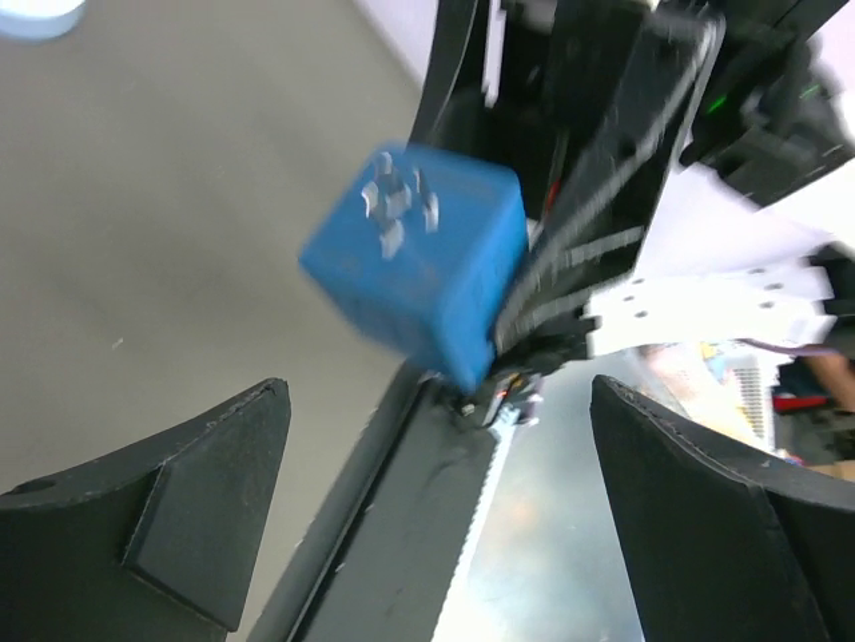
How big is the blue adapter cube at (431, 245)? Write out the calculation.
True span ≈ 7.3 cm
Endpoints: (378, 341), (480, 160)
Span in pixels = √((480 − 378)² + (341 − 160)²) = 208 px
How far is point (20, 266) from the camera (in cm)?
31.9
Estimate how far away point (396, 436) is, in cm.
50.3
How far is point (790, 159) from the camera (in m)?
0.263
